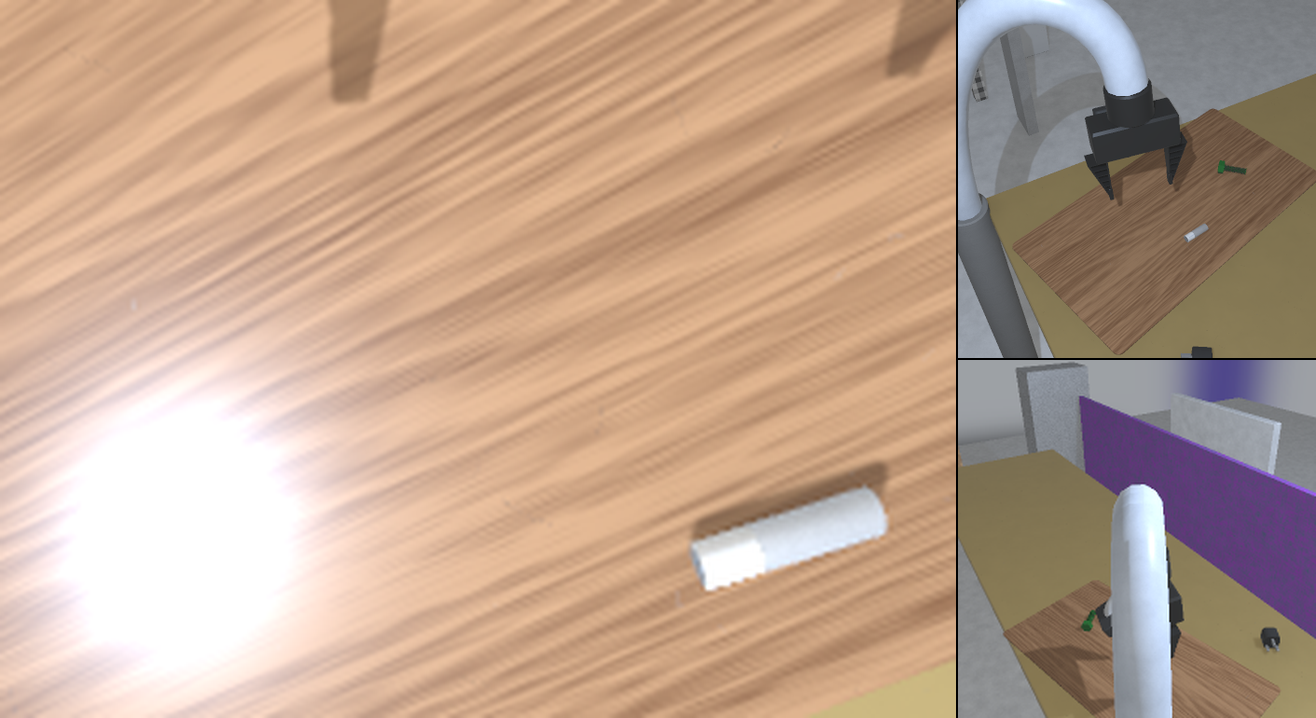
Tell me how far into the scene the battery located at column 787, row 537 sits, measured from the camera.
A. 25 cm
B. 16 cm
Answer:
A.
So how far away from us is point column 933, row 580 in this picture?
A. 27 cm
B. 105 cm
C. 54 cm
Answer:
A.
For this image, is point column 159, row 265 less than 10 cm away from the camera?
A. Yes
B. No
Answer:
B.
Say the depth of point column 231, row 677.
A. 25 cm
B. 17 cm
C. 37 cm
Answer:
A.
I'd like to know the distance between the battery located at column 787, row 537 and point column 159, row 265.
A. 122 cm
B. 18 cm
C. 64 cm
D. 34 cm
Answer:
B.
